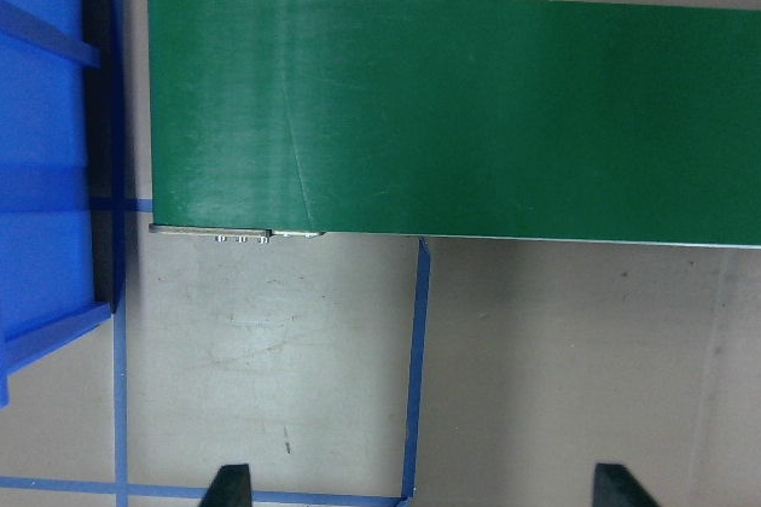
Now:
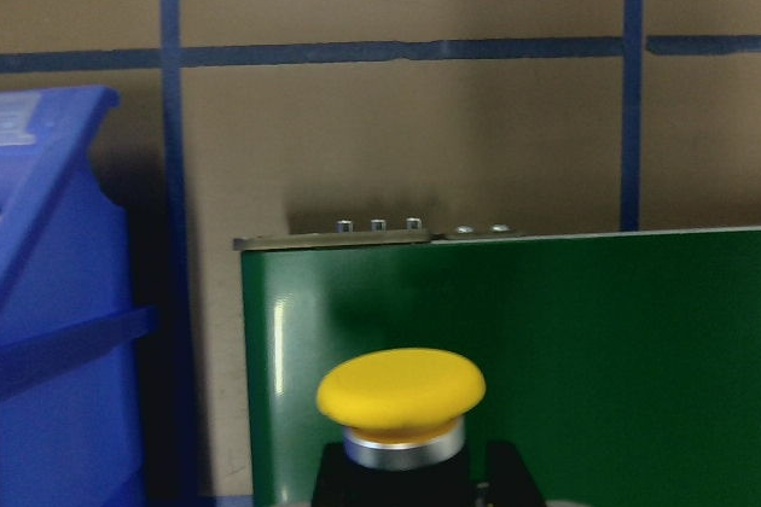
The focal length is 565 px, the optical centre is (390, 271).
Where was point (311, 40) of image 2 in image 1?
out of view
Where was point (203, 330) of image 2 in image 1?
[135, 70]
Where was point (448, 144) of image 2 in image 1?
out of view
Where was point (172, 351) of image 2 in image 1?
[112, 84]
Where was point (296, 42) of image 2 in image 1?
out of view
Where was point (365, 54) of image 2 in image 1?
out of view
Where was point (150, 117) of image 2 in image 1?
out of view
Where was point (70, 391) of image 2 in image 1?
[31, 60]
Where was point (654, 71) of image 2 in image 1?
out of view
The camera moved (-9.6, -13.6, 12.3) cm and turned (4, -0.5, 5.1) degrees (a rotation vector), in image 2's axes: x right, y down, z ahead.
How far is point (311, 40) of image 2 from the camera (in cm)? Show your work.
Match in image 1: out of view, so can't triangulate
Depth ≈ 29.4 cm
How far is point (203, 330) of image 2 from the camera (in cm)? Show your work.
Match in image 1: (135, 70)
Lens distortion: small
With the camera's turn undone = (135, 70) rotated by (-4, 0.5, -5.1) degrees = (131, 137)
Parallax in y = 137 − 330 = -193 px
Pixels from centre = 137 − 271 = -134 px
Depth = (focal length × move down − pixels from centre × move ahead) ÷ parallax = (565 × (-13.6) − (-134) × 12.3) ÷ (-193) = (-7684 − (-1648.2)) ÷ (-193) = -6035.8 ÷ (-193) = 31.3 cm
